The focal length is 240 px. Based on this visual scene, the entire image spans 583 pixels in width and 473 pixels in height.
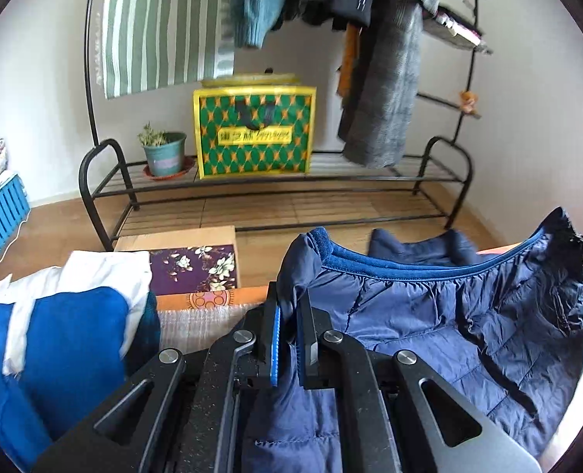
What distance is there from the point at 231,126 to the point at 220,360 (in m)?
0.627

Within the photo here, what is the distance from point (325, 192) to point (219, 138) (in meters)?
0.615

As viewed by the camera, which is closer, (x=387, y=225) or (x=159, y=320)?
(x=159, y=320)

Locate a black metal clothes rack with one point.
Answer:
(285,186)

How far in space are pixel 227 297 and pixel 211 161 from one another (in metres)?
0.482

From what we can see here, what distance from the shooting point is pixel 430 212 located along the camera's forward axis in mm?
1094

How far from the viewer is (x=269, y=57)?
691mm

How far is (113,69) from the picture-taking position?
1.349ft

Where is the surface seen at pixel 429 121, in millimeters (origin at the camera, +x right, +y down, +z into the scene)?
(777, -633, 1062)

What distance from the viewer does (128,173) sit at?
79.4cm

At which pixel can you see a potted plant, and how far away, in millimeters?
(165, 151), 622 millimeters

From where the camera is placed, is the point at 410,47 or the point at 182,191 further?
the point at 182,191

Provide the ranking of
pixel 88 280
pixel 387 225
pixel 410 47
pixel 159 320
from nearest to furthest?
1. pixel 88 280
2. pixel 159 320
3. pixel 410 47
4. pixel 387 225

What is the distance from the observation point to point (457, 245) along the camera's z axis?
334 mm

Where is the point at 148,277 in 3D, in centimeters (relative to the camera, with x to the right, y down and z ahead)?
(-13.9, 4.1, 20.2)

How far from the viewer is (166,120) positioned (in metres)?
0.812

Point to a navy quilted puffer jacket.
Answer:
(459, 325)

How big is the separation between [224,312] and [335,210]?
0.817m

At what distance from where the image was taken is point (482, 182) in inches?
41.98
